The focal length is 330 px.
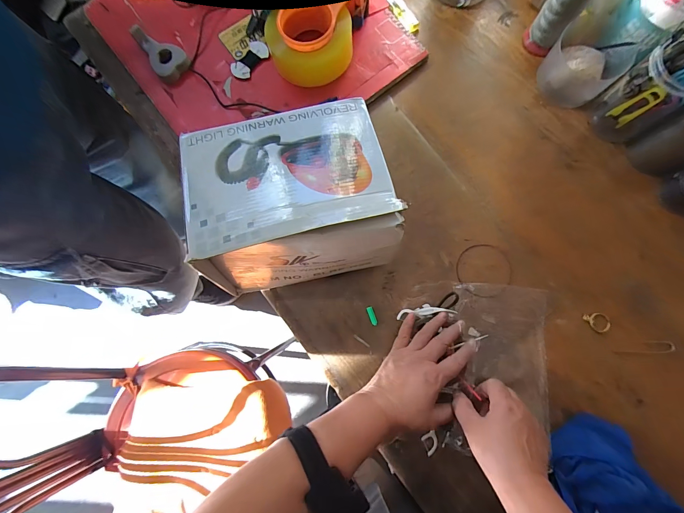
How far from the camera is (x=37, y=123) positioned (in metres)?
0.47

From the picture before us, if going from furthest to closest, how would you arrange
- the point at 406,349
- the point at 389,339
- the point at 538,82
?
the point at 538,82 > the point at 389,339 > the point at 406,349

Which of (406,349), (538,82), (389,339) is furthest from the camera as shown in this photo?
(538,82)

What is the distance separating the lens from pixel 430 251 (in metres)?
0.46

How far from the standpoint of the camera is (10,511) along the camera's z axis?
1.838 ft

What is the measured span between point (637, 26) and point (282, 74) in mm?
476

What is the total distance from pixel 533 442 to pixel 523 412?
2.6 centimetres

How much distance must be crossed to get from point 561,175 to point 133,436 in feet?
3.07

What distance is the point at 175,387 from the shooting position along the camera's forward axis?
2.467ft

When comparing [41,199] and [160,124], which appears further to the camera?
[160,124]

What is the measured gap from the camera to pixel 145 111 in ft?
1.72

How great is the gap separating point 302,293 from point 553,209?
1.219 ft

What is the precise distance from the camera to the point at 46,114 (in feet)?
1.55

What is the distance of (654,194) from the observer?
450 mm

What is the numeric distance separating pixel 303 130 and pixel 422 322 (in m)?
0.28

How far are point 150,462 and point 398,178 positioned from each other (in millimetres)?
800

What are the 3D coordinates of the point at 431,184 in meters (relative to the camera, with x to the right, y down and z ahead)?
(0.129, -0.105, 0.473)

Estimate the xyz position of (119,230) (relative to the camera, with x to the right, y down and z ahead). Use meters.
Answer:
(-0.377, -0.043, 0.551)

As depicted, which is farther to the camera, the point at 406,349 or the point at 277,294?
the point at 277,294

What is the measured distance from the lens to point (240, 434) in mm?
703

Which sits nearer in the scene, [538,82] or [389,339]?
[389,339]

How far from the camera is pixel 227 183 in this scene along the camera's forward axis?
12.49 inches

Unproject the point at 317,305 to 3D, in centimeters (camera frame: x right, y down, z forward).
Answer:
(-3.4, 6.6, 44.3)
